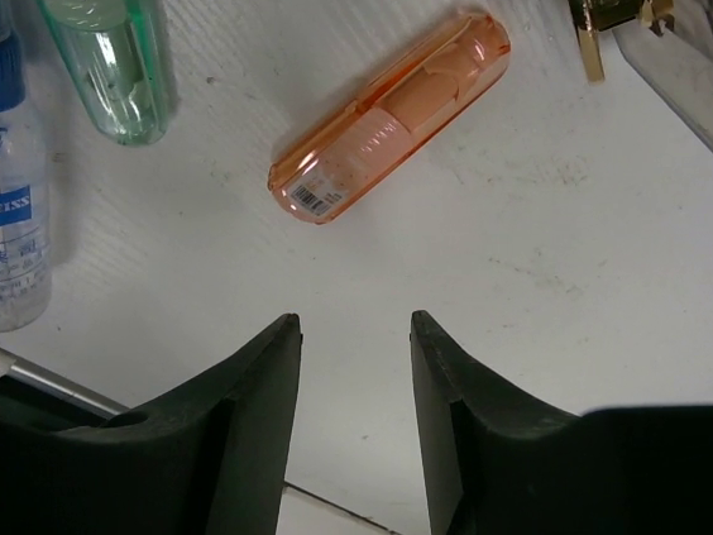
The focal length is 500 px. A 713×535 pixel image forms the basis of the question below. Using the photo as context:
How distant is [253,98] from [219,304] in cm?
10.1

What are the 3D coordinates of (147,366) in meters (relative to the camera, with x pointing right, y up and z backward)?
(-0.105, -0.049, -0.253)

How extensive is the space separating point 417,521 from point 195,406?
16.71 inches

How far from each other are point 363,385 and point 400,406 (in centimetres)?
3.3

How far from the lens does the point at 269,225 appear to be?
0.617 ft

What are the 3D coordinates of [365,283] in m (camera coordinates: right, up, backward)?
(0.004, -0.007, -0.213)

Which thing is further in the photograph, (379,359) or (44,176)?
(379,359)

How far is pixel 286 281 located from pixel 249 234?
0.03 m

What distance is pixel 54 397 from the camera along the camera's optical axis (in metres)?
0.28

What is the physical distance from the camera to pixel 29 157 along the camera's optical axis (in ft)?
0.46

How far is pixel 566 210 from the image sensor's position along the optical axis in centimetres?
18.6

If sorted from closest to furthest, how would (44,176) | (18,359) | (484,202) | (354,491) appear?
(44,176) → (484,202) → (18,359) → (354,491)

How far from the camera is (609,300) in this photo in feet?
0.74

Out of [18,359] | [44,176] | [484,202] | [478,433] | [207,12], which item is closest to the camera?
[478,433]

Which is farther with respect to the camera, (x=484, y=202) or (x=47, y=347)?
(x=47, y=347)

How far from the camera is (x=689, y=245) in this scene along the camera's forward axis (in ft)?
0.66

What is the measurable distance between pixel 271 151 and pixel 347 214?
0.121 feet

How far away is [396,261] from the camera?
0.669ft

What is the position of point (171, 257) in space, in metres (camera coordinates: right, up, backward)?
(-0.073, 0.004, -0.198)

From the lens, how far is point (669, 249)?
203 millimetres

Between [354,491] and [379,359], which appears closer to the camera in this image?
[379,359]

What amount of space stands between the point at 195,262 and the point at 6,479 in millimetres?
170

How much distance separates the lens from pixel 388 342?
24.5 cm
